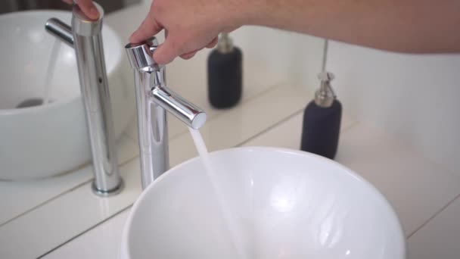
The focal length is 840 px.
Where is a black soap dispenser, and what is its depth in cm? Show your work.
Position in the image: (322, 120)
Edge pixels: (319, 154), (327, 72)
Size in the image = √((327 − 319)² + (154 − 72)²) = 82 px
Real size ≈ 14.5 cm
Depth = focal length × real size ÷ size in the image = 840 × 14.5 ÷ 82 = 148.5 cm
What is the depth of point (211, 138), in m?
1.561
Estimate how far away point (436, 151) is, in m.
1.514
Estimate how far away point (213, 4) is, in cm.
118.3
